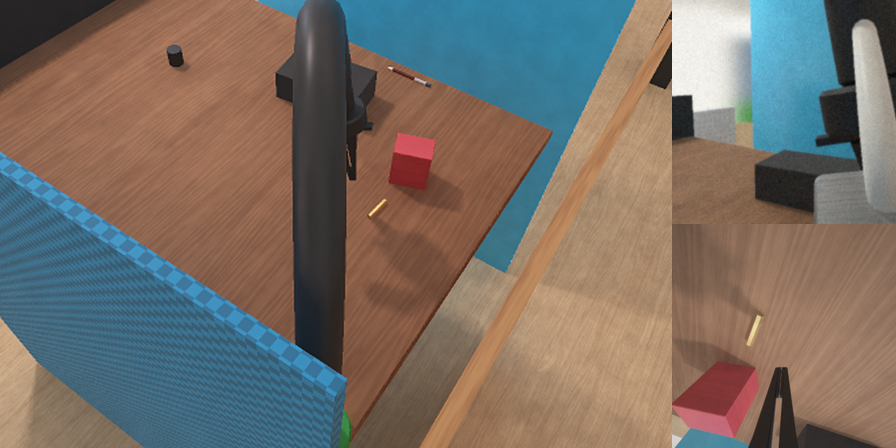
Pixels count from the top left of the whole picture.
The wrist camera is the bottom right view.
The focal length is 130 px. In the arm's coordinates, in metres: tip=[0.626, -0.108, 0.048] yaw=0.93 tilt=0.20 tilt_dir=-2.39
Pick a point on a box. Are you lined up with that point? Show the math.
Box: at (719, 399)
Where the gripper would land: (792, 340)
Gap right in the picture ≈ -0.078 m
Gap up in the picture ≈ -0.054 m
Picture right, in the arm's axes = (cos(yaw), sin(yaw)) = (cos(0.93), sin(0.93)) = (0.598, 0.802)
Picture up, in the arm's axes = (-sin(yaw), cos(yaw)) = (-0.802, 0.598)
Move = gap right · picture right + gap up · picture up = -0.078 · (0.598, 0.802) + (-0.054) · (-0.802, 0.598) = (-0.003, -0.095) m
Target = tip + move = (0.626, -0.108) + (-0.003, -0.095) = (0.623, -0.203) m
Length of the move = √((-0.003)² + (-0.095)²) = 0.095 m
Lined up (within 0.02 m)? 0.095 ≥ 0.02, so no
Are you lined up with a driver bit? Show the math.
Driver bit: at (755, 328)
Where the gripper would land: (792, 340)
Gap right in the picture ≈ -0.045 m
Gap up in the picture ≈ 0.017 m
Picture right, in the arm's axes = (cos(yaw), sin(yaw)) = (cos(0.93), sin(0.93)) = (0.598, 0.802)
Picture up, in the arm's axes = (-sin(yaw), cos(yaw)) = (-0.802, 0.598)
Move = gap right · picture right + gap up · picture up = -0.045 · (0.598, 0.802) + 0.017 · (-0.802, 0.598) = (-0.041, -0.026) m
Target = tip + move = (0.626, -0.108) + (-0.041, -0.026) = (0.585, -0.134) m
Length of the move = √((-0.041)² + (-0.026)²) = 0.049 m
Lined up (within 0.02 m)? 0.049 ≥ 0.02, so no
